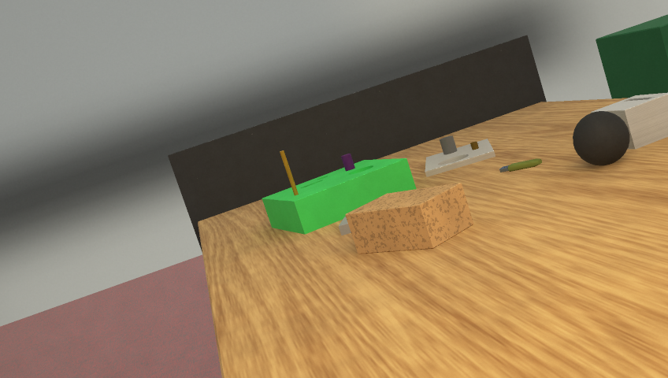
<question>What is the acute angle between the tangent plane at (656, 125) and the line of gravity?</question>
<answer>around 0°</answer>
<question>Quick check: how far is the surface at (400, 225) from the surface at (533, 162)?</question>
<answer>around 27 centimetres</answer>
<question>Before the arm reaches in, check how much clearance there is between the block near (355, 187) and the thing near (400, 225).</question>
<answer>around 19 centimetres</answer>
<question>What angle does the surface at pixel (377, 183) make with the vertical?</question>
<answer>around 0°</answer>
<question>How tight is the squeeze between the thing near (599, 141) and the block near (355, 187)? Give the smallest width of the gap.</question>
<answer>around 26 centimetres</answer>
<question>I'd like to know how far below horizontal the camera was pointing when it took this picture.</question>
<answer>around 8°</answer>
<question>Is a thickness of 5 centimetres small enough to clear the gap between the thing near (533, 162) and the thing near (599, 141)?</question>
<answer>yes</answer>
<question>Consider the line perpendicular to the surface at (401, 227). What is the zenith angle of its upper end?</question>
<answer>around 90°</answer>
